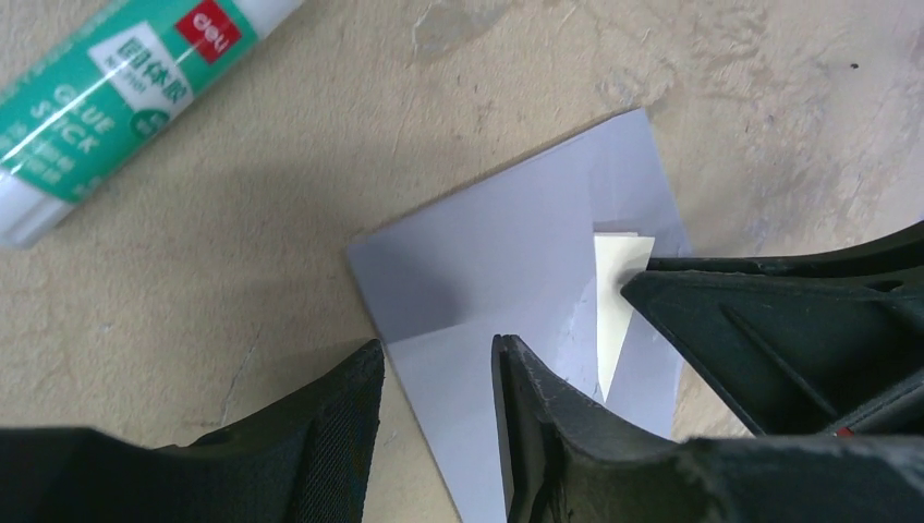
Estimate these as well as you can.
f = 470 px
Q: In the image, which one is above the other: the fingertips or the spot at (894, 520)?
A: The fingertips appear above the spot at (894, 520) in the image.
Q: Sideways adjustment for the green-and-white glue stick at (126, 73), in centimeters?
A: Something like 5 centimeters to the left.
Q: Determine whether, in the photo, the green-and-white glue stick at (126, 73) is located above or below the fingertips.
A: The green-and-white glue stick at (126, 73) appears above the fingertips in the photo.
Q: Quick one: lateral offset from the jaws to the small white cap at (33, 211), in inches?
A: Maybe 3 inches to the left.
